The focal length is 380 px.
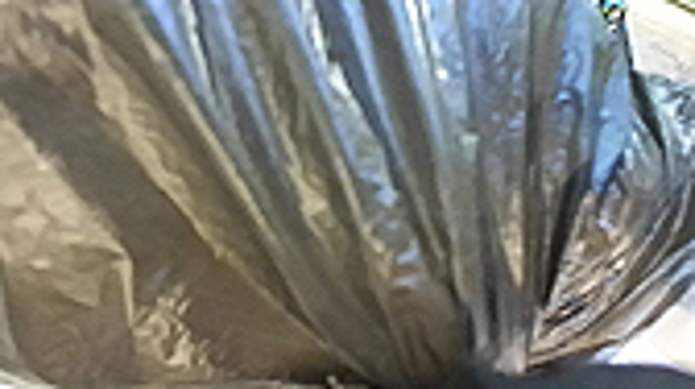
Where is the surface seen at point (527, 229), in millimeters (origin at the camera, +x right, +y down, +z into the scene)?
(61, 12, 127)

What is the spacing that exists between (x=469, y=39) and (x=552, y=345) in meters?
0.117

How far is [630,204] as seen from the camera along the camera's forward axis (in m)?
0.134

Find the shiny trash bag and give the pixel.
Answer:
[308,208]

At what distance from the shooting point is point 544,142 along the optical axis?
12.7cm

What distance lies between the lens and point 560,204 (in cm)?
12.9

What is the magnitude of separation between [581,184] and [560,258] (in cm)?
2.7

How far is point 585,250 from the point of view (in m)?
0.132

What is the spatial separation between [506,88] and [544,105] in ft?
0.049

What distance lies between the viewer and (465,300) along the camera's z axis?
0.415ft

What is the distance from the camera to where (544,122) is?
4.99 inches

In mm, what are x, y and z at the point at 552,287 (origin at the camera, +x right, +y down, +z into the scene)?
(73, 33, 134)

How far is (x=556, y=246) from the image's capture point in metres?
0.131

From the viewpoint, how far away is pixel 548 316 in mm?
137
